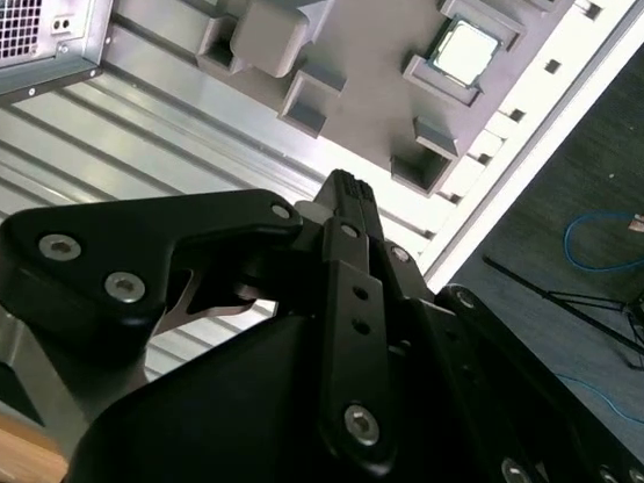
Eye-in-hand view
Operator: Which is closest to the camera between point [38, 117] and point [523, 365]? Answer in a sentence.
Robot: Out of point [38, 117] and point [523, 365], closest to the camera is point [523, 365].
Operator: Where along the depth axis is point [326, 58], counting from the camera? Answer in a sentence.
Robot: From the lens, point [326, 58] is about 33.5 cm away.
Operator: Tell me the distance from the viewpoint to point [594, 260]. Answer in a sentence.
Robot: Looking through the camera, point [594, 260] is about 132.3 cm away.
